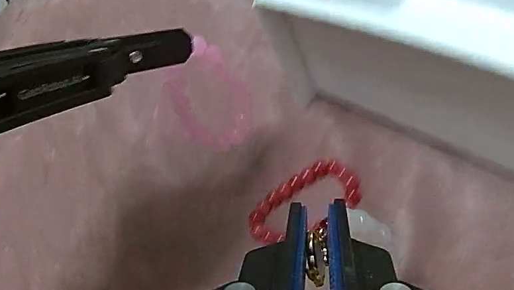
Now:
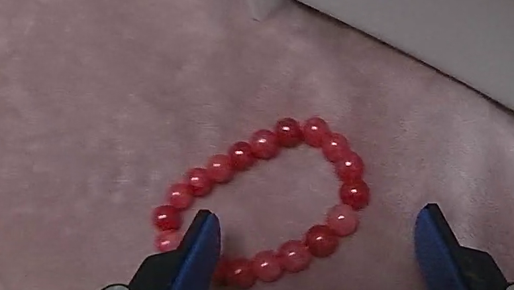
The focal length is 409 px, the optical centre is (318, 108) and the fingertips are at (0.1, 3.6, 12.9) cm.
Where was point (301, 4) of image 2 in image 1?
[326, 98]
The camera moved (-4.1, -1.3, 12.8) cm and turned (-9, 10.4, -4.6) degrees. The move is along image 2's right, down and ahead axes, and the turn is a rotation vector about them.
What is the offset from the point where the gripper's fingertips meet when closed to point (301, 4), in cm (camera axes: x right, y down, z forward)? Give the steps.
Match in image 1: (326, 98)
Lens distortion: small
With the camera's turn undone = (326, 98) rotated by (9, -10.4, 4.6) degrees = (254, 30)
Shift in x = 254 - 301 = -47 px
Pixels from centre = 254 - 318 = -64 px
Depth = (focal length * move right - pixels from centre * move ahead) / shift = (409 * (-4.1) - (-64) * 12.8) / (-47) = (-1676.9 - (-819.2)) / (-47) = -857.7 / (-47) = 18.2 cm
Right of the camera = (x - centre x) * depth / focal length = (301 - 318) * 18.2 / 409 = -0.8 cm
Down from the camera = (y - centre y) * depth / focal length = (4 - 108) * 18.2 / 409 = -4.6 cm
From the fingertips = (right, down, depth) - fingertips = (-0.8, -4.6, 18.2) - (0.1, 3.6, 12.9) = (-0.9, -8.2, 5.3) cm
If I closed now, would that point be between the fingertips? no
